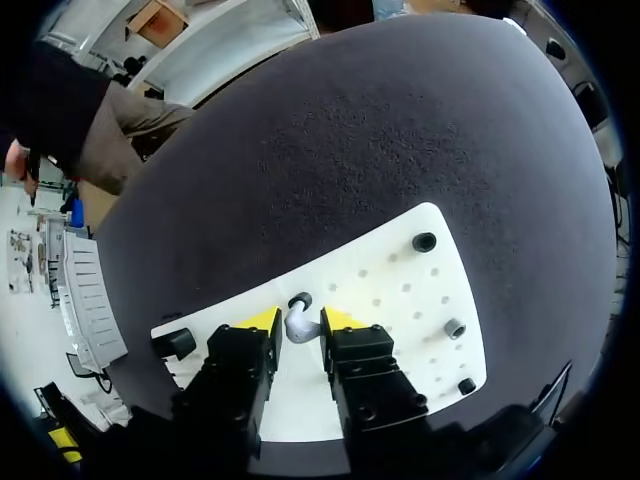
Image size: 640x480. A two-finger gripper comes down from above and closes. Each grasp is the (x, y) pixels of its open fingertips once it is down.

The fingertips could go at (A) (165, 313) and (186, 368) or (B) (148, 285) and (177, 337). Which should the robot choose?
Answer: A

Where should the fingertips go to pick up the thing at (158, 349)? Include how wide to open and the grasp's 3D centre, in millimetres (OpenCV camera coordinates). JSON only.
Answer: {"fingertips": [[167, 320], [185, 362]], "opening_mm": 45, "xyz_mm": [-125, 104, 154]}

